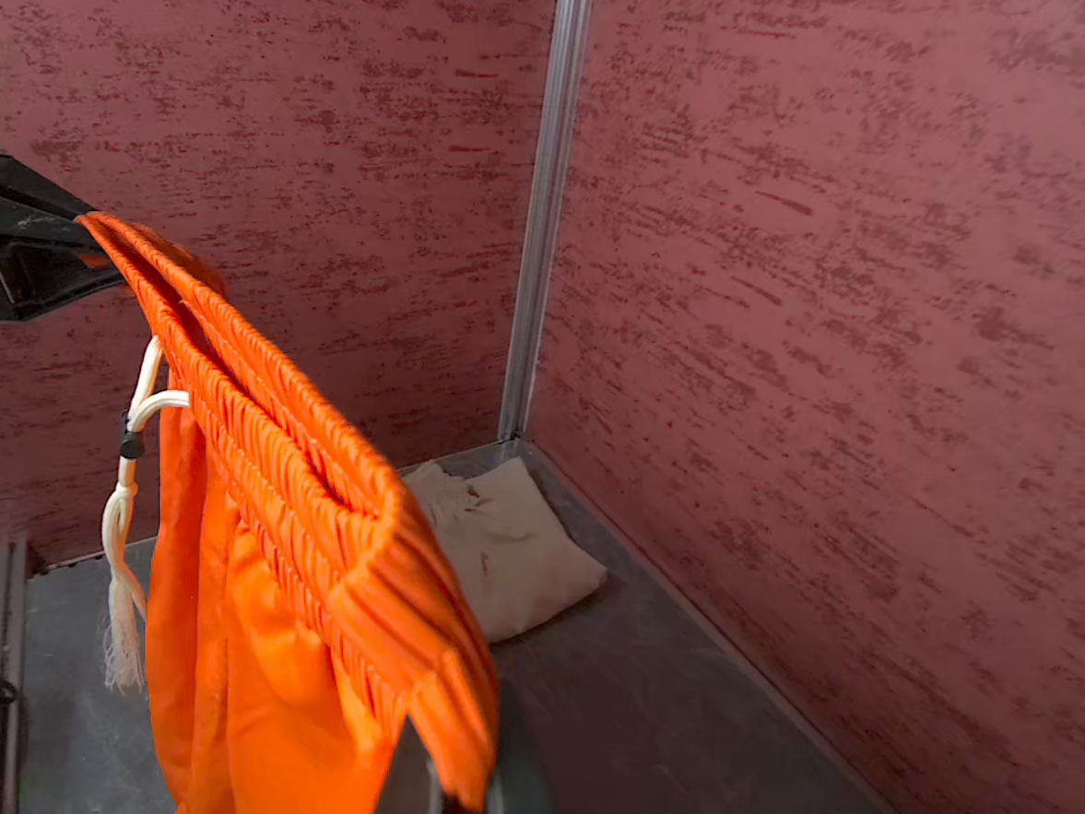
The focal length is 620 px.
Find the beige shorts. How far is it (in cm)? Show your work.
Location: (506, 550)
Edge pixels: (479, 475), (553, 617)
Apparent span = √((553 − 479)² + (617 − 475)²) = 160 px
Real span ≈ 21.7 cm
Distance from the camera = focal length × real span ÷ apparent span = 620 × 21.7 ÷ 160 = 84.1 cm
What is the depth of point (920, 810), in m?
0.59
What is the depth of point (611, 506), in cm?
92.6
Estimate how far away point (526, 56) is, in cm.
82.1
